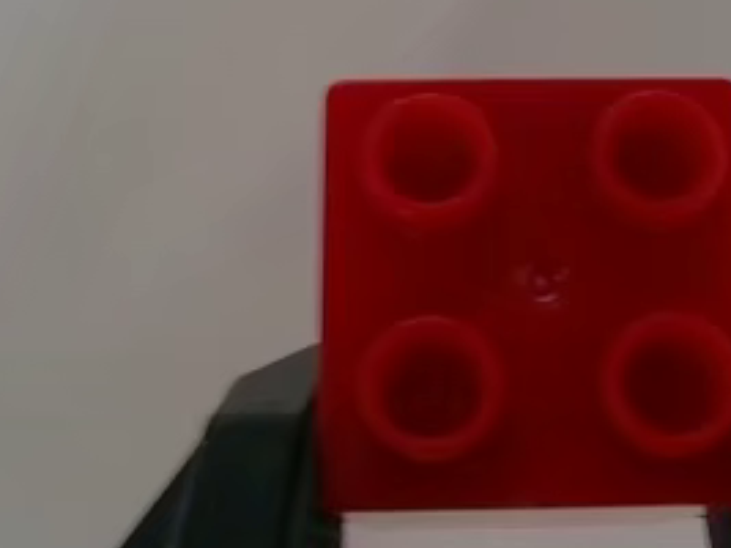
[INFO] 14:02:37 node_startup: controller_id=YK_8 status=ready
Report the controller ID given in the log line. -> The controller ID is YK_8.
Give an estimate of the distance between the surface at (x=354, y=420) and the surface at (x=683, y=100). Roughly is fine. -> About 3 cm apart.
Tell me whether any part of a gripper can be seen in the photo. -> Yes, at the bottom.
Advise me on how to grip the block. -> Grip it squarely by opposite flat sides.
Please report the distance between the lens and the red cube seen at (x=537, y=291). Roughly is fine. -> The camera is 8 cm from the red cube seen at (x=537, y=291).
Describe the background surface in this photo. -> It is a plain, smooth, light greyish surface.
